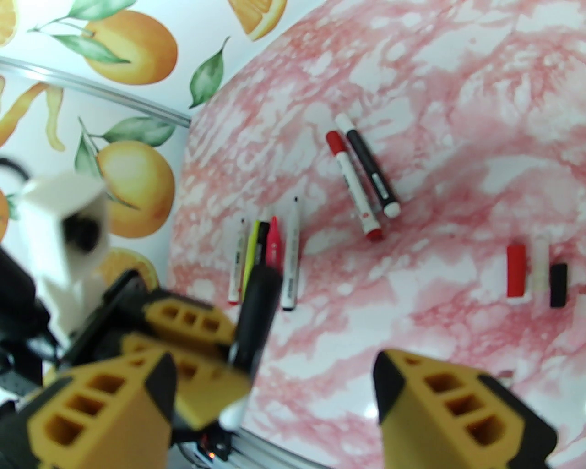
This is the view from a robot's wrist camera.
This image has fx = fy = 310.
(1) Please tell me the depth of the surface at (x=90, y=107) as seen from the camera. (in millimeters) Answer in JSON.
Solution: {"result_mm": 706}
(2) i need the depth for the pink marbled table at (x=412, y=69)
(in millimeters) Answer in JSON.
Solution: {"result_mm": 278}
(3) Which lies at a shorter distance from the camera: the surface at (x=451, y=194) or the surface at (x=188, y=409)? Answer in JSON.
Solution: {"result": "surface at (x=188, y=409)"}
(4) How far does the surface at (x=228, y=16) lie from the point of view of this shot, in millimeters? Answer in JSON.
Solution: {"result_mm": 521}
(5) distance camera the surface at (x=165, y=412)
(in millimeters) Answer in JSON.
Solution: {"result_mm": 78}
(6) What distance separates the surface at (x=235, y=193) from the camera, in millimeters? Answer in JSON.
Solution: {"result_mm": 516}
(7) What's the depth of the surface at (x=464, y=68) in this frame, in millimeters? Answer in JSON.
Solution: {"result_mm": 226}
